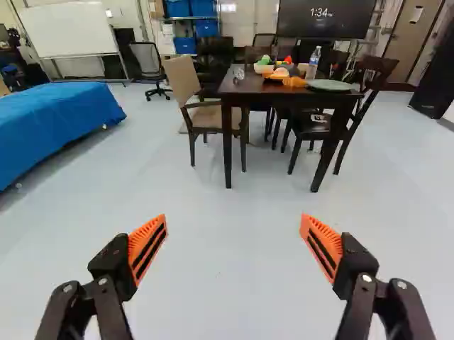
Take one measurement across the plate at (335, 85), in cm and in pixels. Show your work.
Real span ≈ 24.2 cm
Endpoints: (307, 82), (353, 88)
Apparent span = sqrt((353 - 307)^2 + (88 - 82)^2) = 46 px
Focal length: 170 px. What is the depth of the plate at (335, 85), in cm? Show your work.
Depth = focal length * real span / apparent span = 170 * 24.2 / 46 = 89.4 cm
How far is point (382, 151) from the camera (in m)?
1.801
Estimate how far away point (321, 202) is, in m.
1.248
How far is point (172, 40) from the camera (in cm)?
348.3
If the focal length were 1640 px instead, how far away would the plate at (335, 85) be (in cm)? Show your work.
Depth = focal length * real span / apparent span = 1640 * 24.2 / 46 = 862.8 cm
